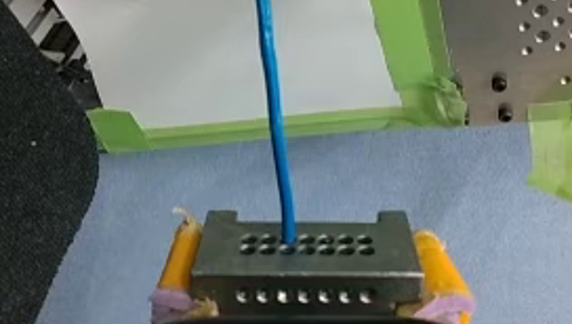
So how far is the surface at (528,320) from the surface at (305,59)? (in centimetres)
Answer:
40.8 centimetres
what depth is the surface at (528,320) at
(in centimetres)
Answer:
68.1 centimetres
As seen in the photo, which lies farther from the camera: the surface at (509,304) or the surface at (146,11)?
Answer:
The surface at (509,304)
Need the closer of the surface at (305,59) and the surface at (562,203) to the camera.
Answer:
The surface at (305,59)
